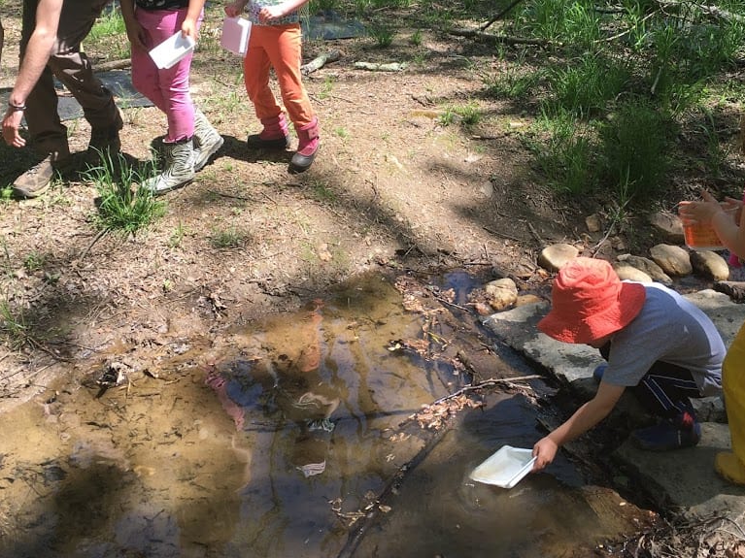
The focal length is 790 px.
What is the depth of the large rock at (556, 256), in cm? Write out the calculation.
Edges: (542, 267), (572, 245)
Actual span ≈ 16.3 cm
Span in pixels = √((572 − 542)² + (267 − 245)²) = 37 px
Depth = focal length × actual span / span in pixels = 790 × 16.3 / 37 = 348.0 cm
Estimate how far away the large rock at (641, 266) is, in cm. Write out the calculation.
Edges: (616, 259), (672, 279)
Actual span ≈ 25.2 cm
Span in pixels = √((672 − 616)² + (279 − 259)²) = 59 px
Depth = focal length × actual span / span in pixels = 790 × 25.2 / 59 = 337.4 cm
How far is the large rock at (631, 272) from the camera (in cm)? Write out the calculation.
Edges: (614, 268), (652, 280)
Actual span ≈ 16.8 cm
Span in pixels = √((652 − 614)² + (280 − 268)²) = 40 px
Depth = focal length × actual span / span in pixels = 790 × 16.8 / 40 = 331.8 cm
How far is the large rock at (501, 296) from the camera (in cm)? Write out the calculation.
Edges: (483, 294), (518, 294)
Actual span ≈ 14.0 cm
Span in pixels = 518 − 483 = 35 px
Depth = focal length × actual span / span in pixels = 790 × 14.0 / 35 = 316.0 cm
